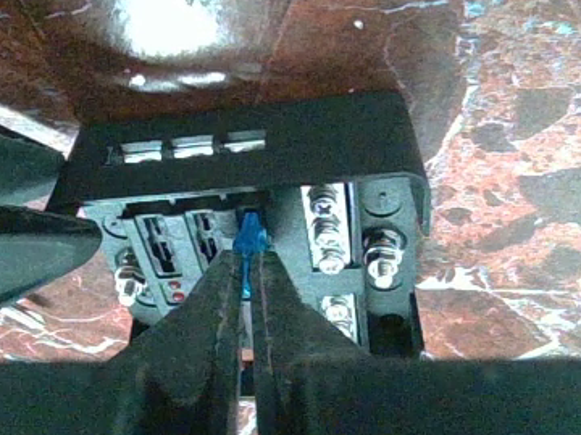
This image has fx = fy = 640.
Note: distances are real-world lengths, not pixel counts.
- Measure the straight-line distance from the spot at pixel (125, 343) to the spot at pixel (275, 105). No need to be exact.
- 12 cm
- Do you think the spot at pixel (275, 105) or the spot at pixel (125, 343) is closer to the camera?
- The spot at pixel (275, 105)
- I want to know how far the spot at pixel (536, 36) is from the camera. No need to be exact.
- 15 cm
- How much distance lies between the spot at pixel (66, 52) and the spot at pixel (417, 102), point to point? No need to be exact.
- 9 cm
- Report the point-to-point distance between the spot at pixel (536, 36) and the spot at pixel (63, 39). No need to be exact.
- 11 cm
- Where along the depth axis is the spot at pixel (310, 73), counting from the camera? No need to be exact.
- 15 cm
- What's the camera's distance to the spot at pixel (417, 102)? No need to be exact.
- 16 cm
